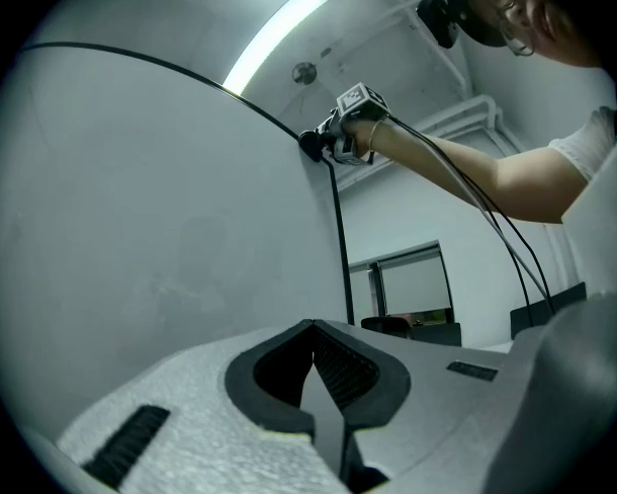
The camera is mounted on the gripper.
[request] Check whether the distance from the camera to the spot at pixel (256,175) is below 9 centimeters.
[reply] No.
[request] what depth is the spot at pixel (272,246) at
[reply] 21.1 centimeters.
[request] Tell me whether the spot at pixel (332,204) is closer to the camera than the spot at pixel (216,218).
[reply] No.
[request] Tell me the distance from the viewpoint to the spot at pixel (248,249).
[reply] 18.4 centimeters.
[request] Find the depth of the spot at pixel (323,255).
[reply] 28.4 centimeters.
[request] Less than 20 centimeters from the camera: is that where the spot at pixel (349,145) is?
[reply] No.
